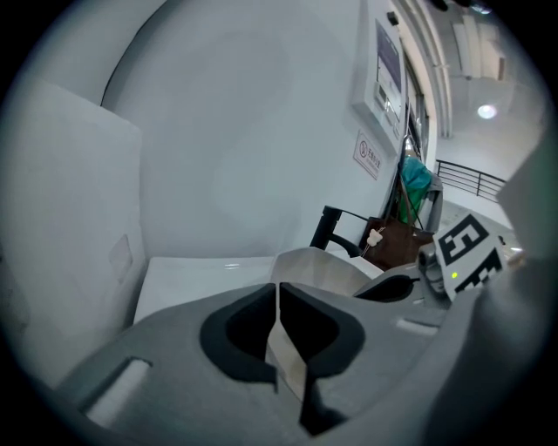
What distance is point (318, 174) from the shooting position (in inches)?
14.15

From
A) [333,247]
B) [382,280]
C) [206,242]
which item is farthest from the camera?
[333,247]

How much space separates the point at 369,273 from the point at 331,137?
48.1 centimetres

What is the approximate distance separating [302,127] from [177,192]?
313 mm

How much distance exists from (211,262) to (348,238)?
56.0 centimetres

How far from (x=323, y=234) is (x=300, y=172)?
0.551 ft

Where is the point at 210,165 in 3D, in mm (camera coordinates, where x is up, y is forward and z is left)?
(104, 222, 128)

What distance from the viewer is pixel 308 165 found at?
1.091 feet

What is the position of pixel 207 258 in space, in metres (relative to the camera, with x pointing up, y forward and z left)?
(-0.086, 0.277, 0.163)

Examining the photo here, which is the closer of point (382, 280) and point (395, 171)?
point (382, 280)

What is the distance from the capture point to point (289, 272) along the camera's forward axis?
230 mm

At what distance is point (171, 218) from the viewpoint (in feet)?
0.696

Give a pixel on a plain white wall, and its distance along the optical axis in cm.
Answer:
(245, 140), 23.6 cm

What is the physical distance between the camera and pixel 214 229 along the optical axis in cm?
26.7

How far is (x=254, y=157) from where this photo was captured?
0.846 ft

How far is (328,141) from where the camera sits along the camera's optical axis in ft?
1.106

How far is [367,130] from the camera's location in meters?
0.408

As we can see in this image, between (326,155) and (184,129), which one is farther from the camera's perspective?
(326,155)
